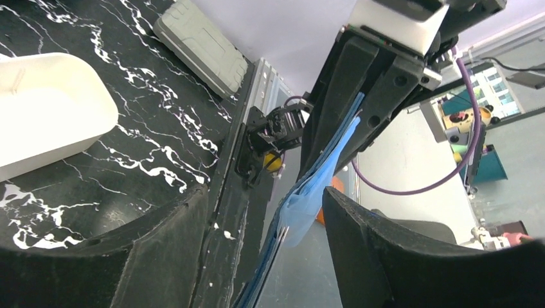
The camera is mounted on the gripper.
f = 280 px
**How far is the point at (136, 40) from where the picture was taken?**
Approx. 499mm

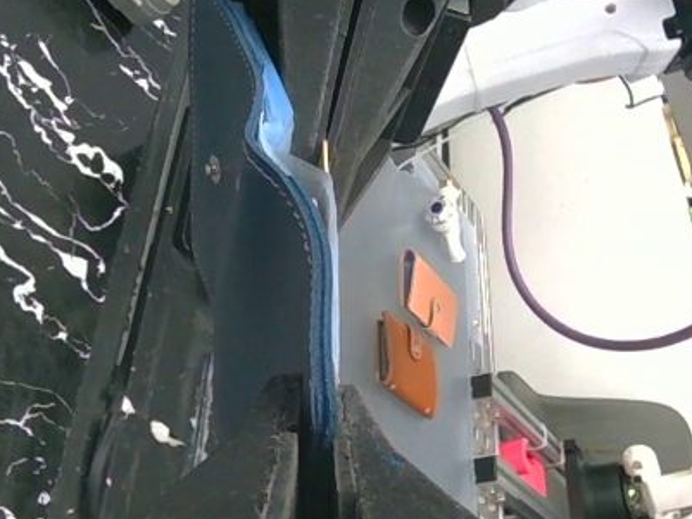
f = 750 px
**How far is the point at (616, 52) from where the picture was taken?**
Approx. 488mm

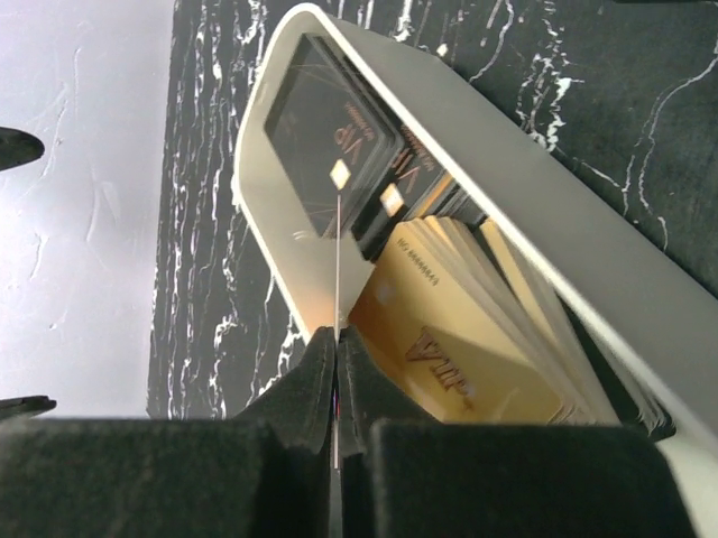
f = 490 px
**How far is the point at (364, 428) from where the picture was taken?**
Approx. 73mm

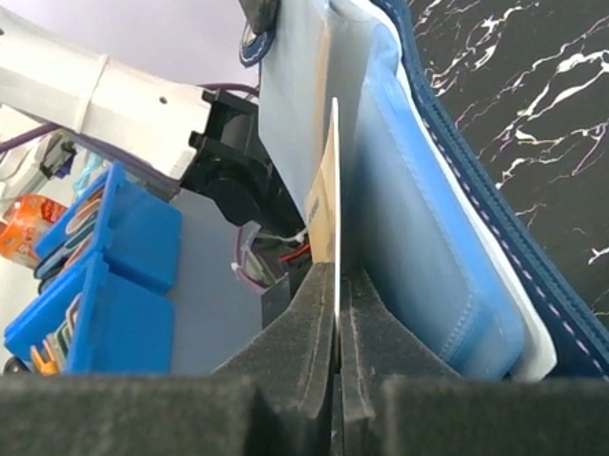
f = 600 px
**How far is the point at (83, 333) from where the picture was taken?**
Approx. 590mm

